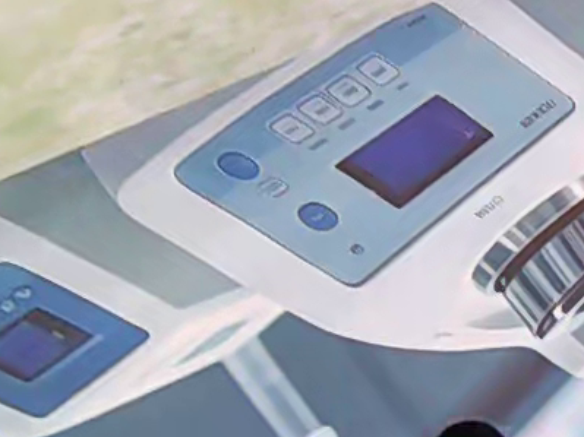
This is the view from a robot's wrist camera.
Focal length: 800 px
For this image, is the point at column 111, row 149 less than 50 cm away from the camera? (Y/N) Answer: N.
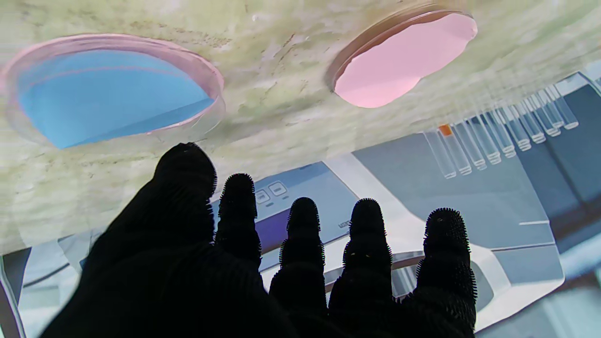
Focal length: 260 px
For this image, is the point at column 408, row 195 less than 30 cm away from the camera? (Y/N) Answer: N.
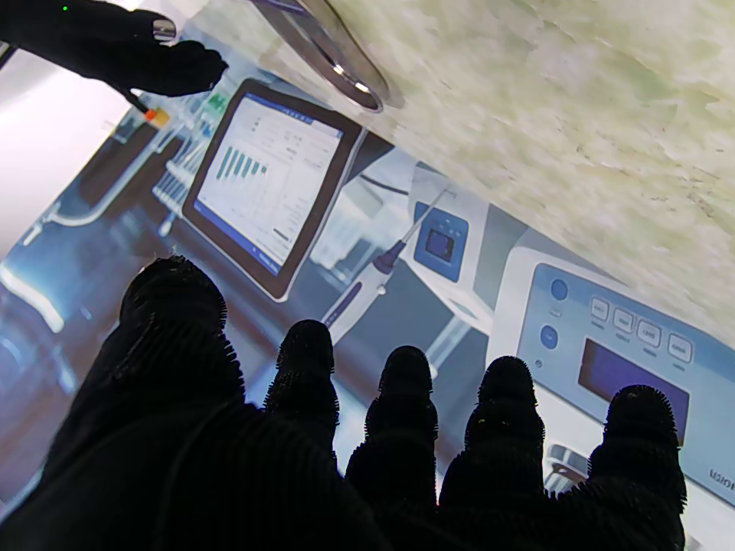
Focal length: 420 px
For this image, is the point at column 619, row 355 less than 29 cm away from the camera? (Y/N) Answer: N.
